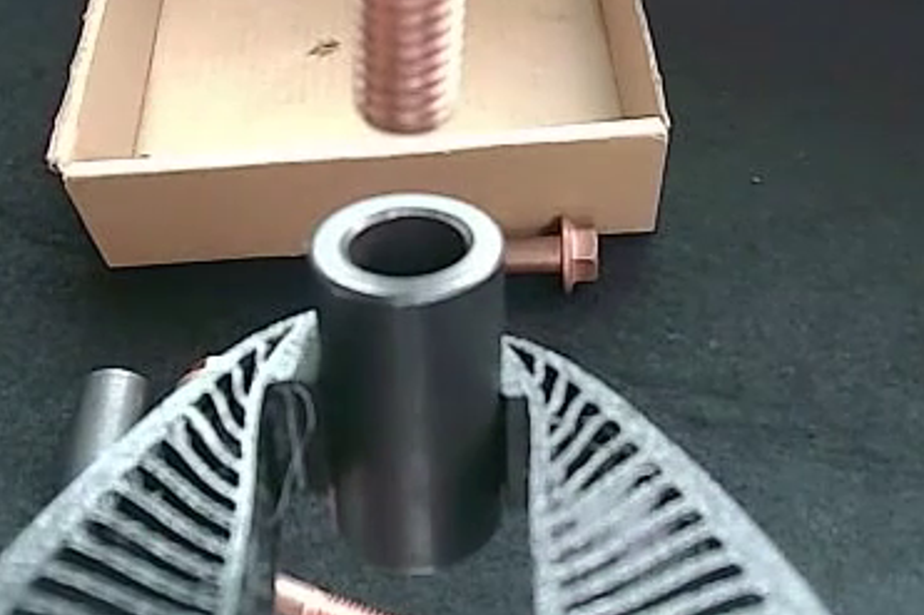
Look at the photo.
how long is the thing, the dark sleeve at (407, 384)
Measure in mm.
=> 41 mm
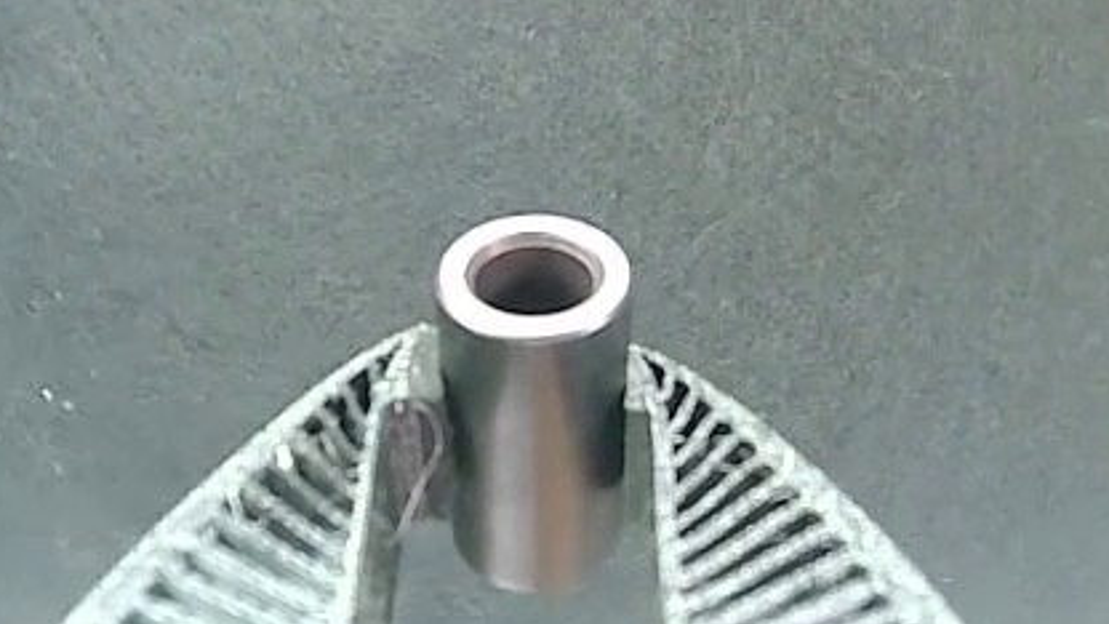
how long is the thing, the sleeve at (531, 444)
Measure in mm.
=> 41 mm
